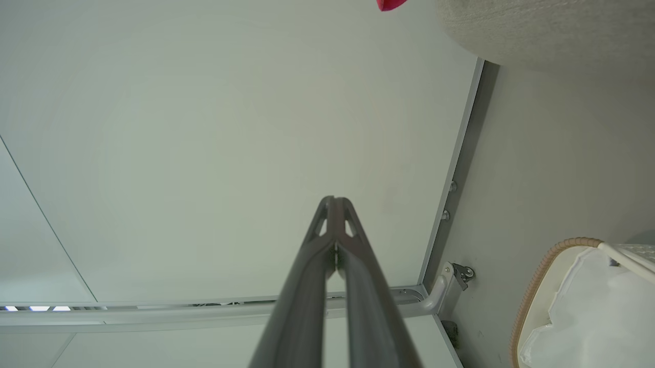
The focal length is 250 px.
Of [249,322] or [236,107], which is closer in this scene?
[236,107]

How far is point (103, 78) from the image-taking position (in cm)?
53.6

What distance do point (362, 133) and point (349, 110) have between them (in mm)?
71

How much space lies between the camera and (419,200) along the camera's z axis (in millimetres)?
775

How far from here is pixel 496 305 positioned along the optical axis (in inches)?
25.69

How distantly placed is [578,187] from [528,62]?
0.345m

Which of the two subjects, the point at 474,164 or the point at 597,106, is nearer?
the point at 597,106

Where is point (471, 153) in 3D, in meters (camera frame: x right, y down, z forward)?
(0.432, -0.089, 0.750)

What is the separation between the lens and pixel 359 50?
569 mm

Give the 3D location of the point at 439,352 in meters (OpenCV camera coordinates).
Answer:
(0.326, 0.493, 0.717)

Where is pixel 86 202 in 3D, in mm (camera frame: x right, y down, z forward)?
(-658, 52, 663)

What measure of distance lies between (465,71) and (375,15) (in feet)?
0.853

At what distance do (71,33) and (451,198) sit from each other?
1.093m

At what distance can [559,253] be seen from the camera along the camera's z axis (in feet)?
1.109

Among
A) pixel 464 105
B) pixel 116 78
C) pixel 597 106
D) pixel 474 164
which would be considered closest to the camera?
pixel 597 106

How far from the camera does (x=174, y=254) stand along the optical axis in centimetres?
78.2

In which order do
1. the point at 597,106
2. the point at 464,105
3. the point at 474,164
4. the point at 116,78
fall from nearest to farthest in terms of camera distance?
the point at 597,106 → the point at 116,78 → the point at 464,105 → the point at 474,164

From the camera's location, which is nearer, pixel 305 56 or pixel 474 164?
pixel 305 56

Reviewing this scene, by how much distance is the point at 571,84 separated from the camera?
17.67 inches

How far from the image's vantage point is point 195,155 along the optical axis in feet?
2.103

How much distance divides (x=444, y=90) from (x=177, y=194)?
75.7 cm

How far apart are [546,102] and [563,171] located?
0.147 meters

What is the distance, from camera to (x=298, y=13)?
52.9cm
